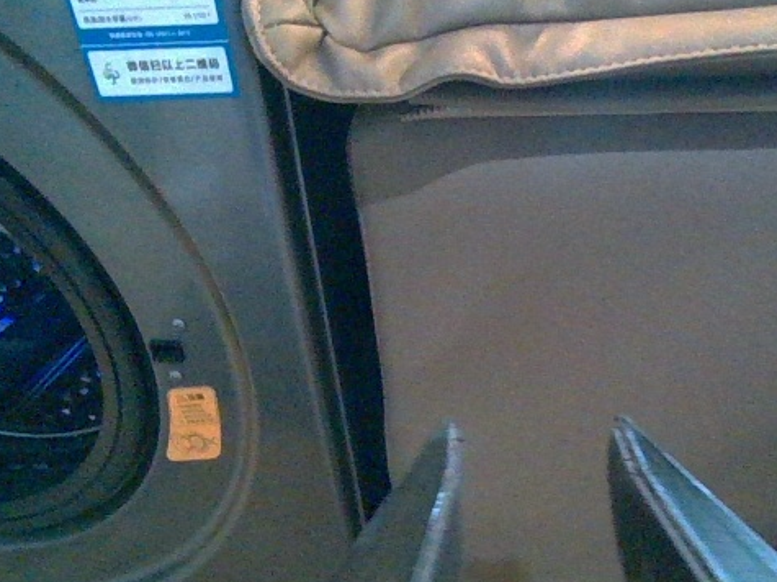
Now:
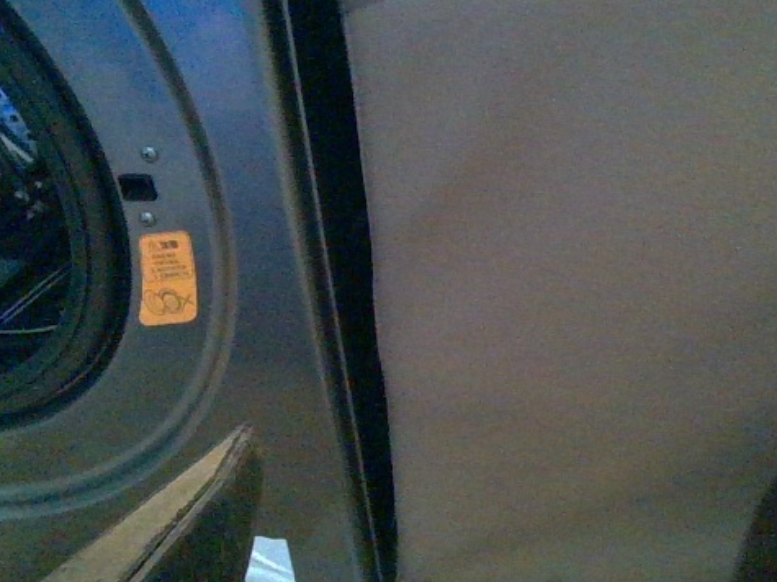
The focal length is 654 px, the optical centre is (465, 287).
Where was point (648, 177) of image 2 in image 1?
[641, 342]
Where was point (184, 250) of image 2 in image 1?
[209, 402]
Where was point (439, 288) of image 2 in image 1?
[446, 426]
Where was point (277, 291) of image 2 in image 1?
[296, 434]
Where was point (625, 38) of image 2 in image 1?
[618, 231]
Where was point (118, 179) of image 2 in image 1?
[148, 343]
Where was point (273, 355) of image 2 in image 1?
[292, 485]
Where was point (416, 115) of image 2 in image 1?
[425, 287]
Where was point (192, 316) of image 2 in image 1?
[216, 454]
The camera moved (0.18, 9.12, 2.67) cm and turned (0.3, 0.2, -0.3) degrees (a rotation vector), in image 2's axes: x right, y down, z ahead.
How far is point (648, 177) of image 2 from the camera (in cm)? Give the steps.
Same point in image 1: (641, 342)
Lens distortion: small
With the camera's turn undone = (641, 342) rotated by (-0.3, -0.2, 0.3) degrees = (638, 346)
Disparity in y = 346 - 177 = 169 px
Pixels from centre = 346 - 287 = 59 px
Depth = (focal length · move down - pixels from centre · move ahead) / disparity = (654 · 9.12 - 59 · 2.67) / 169 = (5964.48 - 157.53) / 169 = 5806.95 / 169 = 34.4 cm
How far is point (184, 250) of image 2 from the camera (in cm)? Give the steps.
Same point in image 1: (209, 402)
Lens distortion: small
With the camera's turn undone = (209, 402) rotated by (-0.3, -0.2, 0.3) degrees = (206, 404)
Disparity in y = 404 - 250 = 154 px
Pixels from centre = 404 - 287 = 117 px
Depth = (focal length · move down - pixels from centre · move ahead) / disparity = (654 · 9.12 - 117 · 2.67) / 154 = (5964.48 - 312.39) / 154 = 5652.09 / 154 = 36.7 cm
